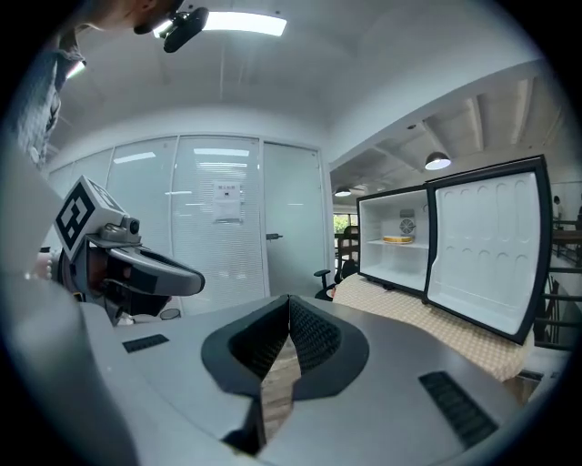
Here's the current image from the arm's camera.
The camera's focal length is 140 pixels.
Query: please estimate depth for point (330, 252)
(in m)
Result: 2.02 m
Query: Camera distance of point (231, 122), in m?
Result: 1.50 m
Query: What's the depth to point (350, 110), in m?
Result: 1.52 m
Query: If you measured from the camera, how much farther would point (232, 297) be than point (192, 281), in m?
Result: 1.40 m
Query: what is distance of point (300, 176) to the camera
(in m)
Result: 1.91 m
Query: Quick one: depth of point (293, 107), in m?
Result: 1.83 m
